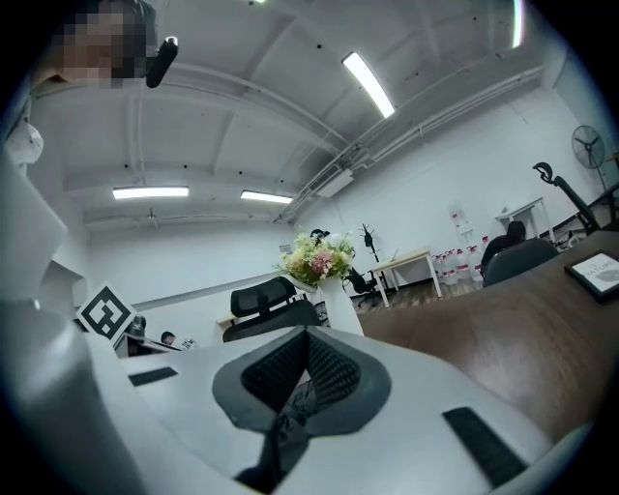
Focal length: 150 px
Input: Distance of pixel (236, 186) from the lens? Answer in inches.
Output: 97.9 in
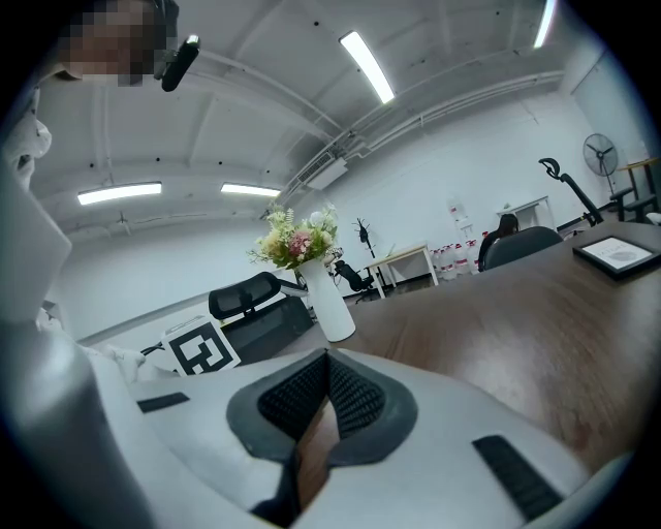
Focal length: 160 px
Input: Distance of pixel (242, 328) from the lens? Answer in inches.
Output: 25.1 in
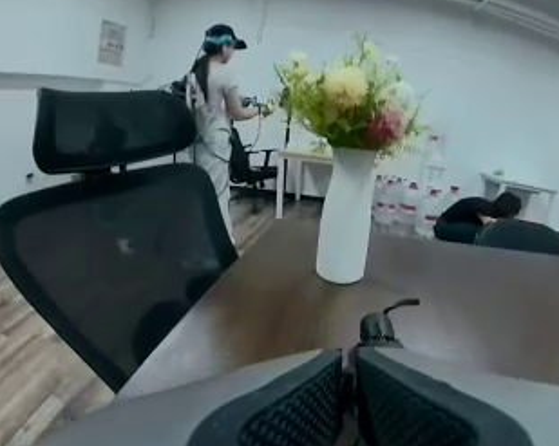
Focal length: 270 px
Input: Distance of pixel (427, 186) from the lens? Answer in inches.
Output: 102.7 in
